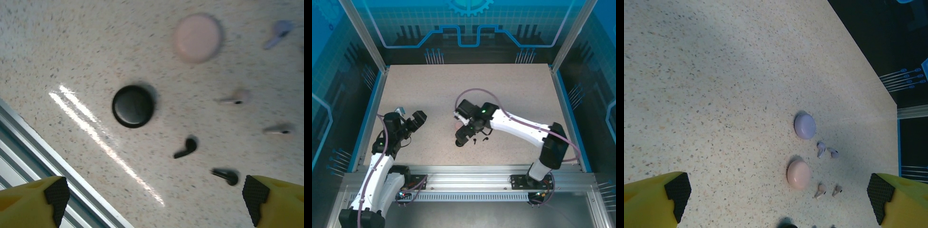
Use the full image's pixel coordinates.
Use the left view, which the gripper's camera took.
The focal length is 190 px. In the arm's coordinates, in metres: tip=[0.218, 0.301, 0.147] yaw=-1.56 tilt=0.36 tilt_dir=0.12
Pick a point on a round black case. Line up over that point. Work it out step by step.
Round black case: at (133, 105)
Spot straight below the gripper: (159, 133)
Offset right in the image: about -0.028 m
Offset up in the image: about 0.035 m
Image right, in the arm's axes = (cos(yaw), sin(yaw)) = (cos(-1.56), sin(-1.56)) = (0.011, -1.000)
Image up, in the arm's axes = (-sin(yaw), cos(yaw)) = (1.000, 0.011)
Move = offset right * image right + offset up * image up = -0.028 * (0.011, -1.000) + 0.035 * (1.000, 0.011) = (0.035, 0.028) m
New position = tip + move = (0.218, 0.301) + (0.035, 0.028) = (0.253, 0.329) m
Length of the move = sqrt(0.035^2 + 0.028^2) = 0.045 m
Lined up before the move (within 0.02 m)? 0.045 >= 0.02, so no
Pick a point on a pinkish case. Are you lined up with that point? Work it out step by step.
Pinkish case: at (197, 37)
Spot straight below the gripper: (159, 133)
Offset right in the image: about 0.040 m
Offset up in the image: about 0.106 m
Image right, in the arm's axes = (cos(yaw), sin(yaw)) = (cos(-1.56), sin(-1.56)) = (0.011, -1.000)
Image up, in the arm's axes = (-sin(yaw), cos(yaw)) = (1.000, 0.011)
Move = offset right * image right + offset up * image up = 0.040 * (0.011, -1.000) + 0.106 * (1.000, 0.011) = (0.106, -0.039) m
New position = tip + move = (0.218, 0.301) + (0.106, -0.039) = (0.324, 0.262) m
Length of the move = sqrt(0.106^2 + (-0.039)^2) = 0.113 m
Lined up (within 0.02 m)? 0.113 >= 0.02, so no
